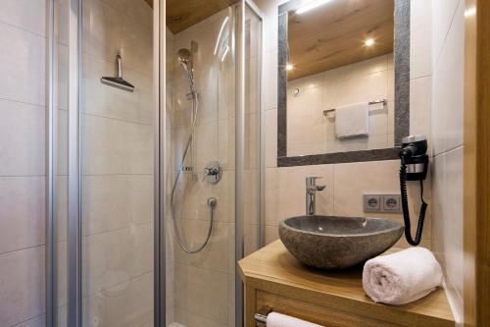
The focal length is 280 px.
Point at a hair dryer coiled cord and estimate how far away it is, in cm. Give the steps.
Pixel: (407, 208)
Endpoints: (403, 160), (416, 245)
Span in the image = √((416 - 403)² + (245 - 160)²) = 86 px
Real span ≈ 29.3 cm
Distance = focal length · real span / span in the image = 280 · 29.3 / 86 = 95.4 cm
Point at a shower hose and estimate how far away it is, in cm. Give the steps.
Pixel: (180, 169)
Endpoints: (186, 65), (190, 253)
Span in the image = √((190 - 186)² + (253 - 65)²) = 188 px
Real span ≈ 94.5 cm
Distance = focal length · real span / span in the image = 280 · 94.5 / 188 = 140.7 cm
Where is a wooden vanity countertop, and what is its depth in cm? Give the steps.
Pixel: (334, 289)
Endpoints: (238, 261), (454, 322)
Span in the image = √((454 - 238)² + (322 - 261)²) = 224 px
Real span ≈ 61.4 cm
Distance = focal length · real span / span in the image = 280 · 61.4 / 224 = 76.8 cm
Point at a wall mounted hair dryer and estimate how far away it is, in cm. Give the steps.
Pixel: (413, 173)
Endpoints: (413, 245), (414, 136)
Span in the image = √((414 - 413)² + (245 - 136)²) = 109 px
Real span ≈ 39.0 cm
Distance = focal length · real span / span in the image = 280 · 39.0 / 109 = 100.2 cm
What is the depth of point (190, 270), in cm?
145.2
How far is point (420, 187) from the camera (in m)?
1.042
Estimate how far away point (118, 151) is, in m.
1.292
